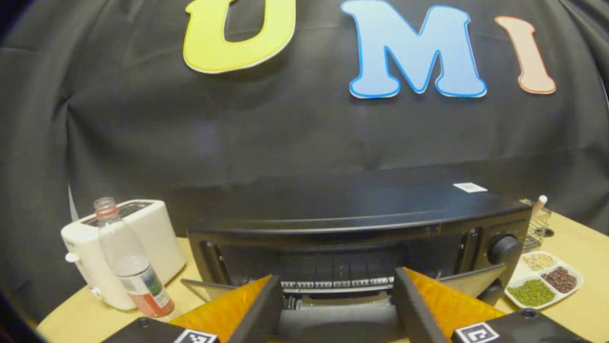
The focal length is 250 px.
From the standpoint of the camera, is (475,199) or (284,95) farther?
(284,95)

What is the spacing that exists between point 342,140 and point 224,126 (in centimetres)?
27.4

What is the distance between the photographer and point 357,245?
7.75 inches

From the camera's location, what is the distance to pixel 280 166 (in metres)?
0.54

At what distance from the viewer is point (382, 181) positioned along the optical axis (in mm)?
339

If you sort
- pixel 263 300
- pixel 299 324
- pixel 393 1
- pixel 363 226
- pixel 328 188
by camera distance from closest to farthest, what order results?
pixel 263 300
pixel 299 324
pixel 363 226
pixel 328 188
pixel 393 1

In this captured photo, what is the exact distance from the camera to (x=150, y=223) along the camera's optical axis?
384 mm

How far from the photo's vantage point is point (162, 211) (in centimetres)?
42.8

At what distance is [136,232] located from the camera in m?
0.34

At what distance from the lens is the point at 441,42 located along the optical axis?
1.531 ft

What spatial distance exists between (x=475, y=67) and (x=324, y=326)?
67.9cm

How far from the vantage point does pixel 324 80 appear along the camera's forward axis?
0.51 meters

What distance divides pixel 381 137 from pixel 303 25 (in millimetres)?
364

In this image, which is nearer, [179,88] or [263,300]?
[263,300]

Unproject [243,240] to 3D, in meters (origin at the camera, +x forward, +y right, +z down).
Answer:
(0.211, -0.056, 0.071)

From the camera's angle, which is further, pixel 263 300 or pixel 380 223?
pixel 380 223

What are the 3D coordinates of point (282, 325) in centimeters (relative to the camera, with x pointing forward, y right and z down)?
(14.3, -1.9, 12.5)

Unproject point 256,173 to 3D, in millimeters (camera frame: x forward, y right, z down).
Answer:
(551, -110, 4)

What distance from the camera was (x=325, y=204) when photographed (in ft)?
0.87

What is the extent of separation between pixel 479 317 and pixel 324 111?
0.50 m

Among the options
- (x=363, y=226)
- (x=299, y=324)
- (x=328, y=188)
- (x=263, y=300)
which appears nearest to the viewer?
(x=263, y=300)

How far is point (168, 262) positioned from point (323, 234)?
0.40 metres

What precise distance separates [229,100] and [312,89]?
195 mm
